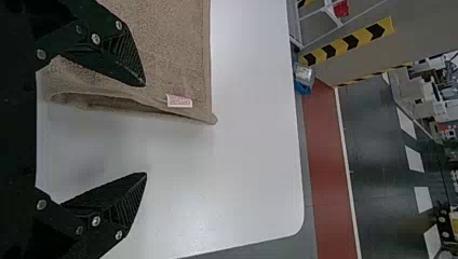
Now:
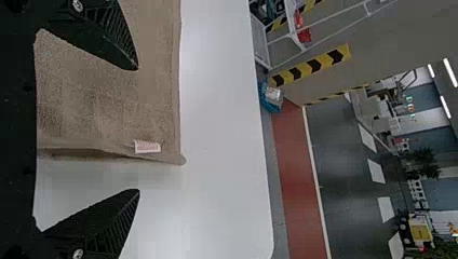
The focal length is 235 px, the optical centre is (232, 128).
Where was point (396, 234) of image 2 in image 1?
[434, 227]
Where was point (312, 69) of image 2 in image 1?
[348, 46]
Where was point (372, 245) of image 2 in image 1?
[404, 235]
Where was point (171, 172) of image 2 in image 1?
[201, 132]
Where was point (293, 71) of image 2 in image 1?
[326, 49]
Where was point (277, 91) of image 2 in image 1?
[308, 70]
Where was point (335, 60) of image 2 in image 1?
[375, 36]
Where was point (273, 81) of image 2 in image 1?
[305, 60]
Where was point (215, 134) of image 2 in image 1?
[246, 99]
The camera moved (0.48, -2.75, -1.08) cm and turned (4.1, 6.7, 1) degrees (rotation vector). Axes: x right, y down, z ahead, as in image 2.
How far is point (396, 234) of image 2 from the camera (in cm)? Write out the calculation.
Same point in image 1: (434, 227)
Lens distortion: small
With the camera's turn undone = (434, 227) rotated by (-4.1, -6.7, -1) degrees = (397, 234)
Disparity in x = 397 - 396 = 1 px, too small to triangulate
Depth ≈ 632.8 cm
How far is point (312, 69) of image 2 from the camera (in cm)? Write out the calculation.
Same point in image 1: (348, 46)
Lens distortion: small
With the camera's turn undone = (348, 46) rotated by (-4.1, -6.7, -1) degrees = (312, 66)
Disparity in y = 66 - 69 = -3 px, too small to triangulate
Depth ≈ 216.5 cm
